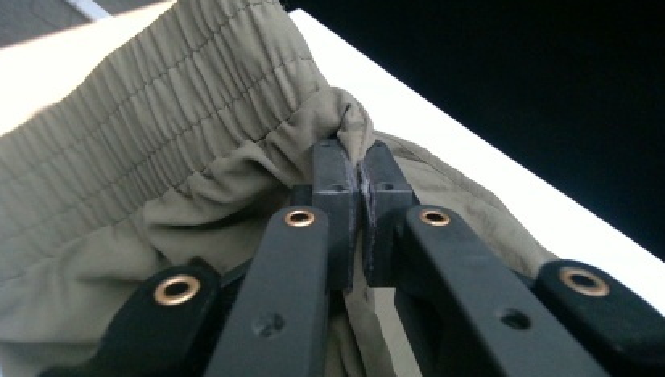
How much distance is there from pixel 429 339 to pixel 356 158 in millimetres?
57

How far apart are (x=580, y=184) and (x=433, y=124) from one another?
0.18 meters

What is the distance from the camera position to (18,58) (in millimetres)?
256

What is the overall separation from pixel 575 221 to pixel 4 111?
0.48m

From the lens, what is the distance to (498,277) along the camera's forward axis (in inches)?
2.42

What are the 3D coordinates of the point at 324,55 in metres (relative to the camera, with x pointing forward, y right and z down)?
(0.358, -0.008, -0.136)

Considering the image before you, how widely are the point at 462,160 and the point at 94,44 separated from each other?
34.3 cm

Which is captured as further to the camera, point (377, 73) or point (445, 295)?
point (377, 73)

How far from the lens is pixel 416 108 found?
361 millimetres

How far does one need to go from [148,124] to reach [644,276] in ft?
1.43

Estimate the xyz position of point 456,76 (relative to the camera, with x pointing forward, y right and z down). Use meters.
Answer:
(0.488, 0.173, -0.156)

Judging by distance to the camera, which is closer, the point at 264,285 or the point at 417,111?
the point at 264,285

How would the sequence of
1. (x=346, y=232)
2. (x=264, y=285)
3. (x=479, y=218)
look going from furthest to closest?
(x=479, y=218), (x=346, y=232), (x=264, y=285)

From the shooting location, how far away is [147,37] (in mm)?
167

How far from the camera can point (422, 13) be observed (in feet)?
1.50

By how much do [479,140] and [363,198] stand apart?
1.027 ft

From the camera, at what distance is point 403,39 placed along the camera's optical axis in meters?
0.48

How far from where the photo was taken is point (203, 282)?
2.43 inches

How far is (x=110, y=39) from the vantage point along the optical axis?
0.30 metres

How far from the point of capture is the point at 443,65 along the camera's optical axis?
1.623ft

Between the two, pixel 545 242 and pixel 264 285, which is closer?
pixel 264 285

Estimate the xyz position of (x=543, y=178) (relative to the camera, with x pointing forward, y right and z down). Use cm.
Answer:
(37.1, 22.4, -1.1)

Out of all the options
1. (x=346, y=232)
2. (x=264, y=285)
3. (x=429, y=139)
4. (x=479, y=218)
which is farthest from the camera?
(x=429, y=139)
